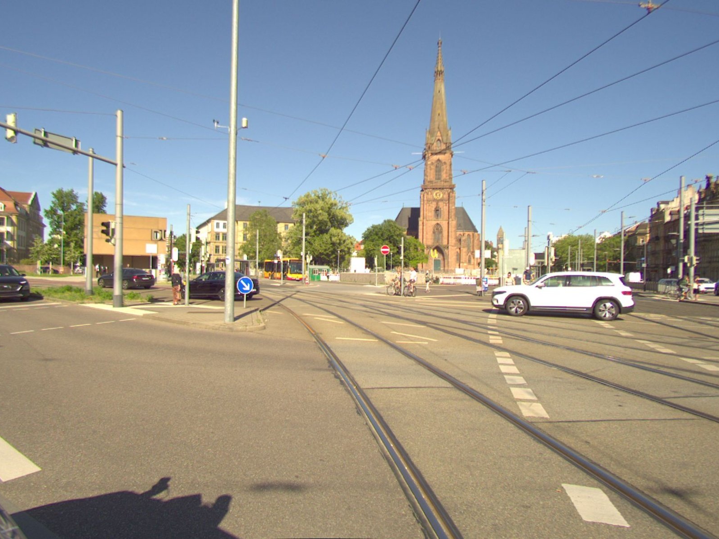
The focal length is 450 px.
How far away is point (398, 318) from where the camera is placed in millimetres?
14773

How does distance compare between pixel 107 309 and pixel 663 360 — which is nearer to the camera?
pixel 663 360

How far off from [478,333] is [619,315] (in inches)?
284

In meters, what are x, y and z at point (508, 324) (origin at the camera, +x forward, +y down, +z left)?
(13.68, 1.58, -4.40)

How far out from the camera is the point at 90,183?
834 inches

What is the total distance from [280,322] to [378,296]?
54.2ft

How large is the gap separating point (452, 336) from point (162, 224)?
170 ft

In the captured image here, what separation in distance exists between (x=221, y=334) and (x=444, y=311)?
10.4 m

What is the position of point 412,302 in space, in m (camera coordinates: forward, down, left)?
(23.79, 1.70, -2.73)

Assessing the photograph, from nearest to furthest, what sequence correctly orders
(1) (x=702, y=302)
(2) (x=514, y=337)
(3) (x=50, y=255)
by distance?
(2) (x=514, y=337) → (1) (x=702, y=302) → (3) (x=50, y=255)

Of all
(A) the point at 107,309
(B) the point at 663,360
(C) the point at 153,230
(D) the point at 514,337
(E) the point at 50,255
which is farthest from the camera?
(E) the point at 50,255

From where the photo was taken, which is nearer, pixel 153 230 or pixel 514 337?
pixel 514 337

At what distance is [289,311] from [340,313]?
2.11m

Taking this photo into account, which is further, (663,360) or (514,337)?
(514,337)

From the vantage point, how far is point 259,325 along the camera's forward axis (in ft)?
35.6

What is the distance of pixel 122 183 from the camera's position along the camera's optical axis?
16.3 m

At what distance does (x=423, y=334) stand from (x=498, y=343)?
181 cm

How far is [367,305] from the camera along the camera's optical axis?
21.1m

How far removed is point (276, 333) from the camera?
34.5 feet

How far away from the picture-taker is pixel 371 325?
12609mm

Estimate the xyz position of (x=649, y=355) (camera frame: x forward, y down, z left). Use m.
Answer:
(8.62, 1.53, -5.30)

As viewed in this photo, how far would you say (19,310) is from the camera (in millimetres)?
15623

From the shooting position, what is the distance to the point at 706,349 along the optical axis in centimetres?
965
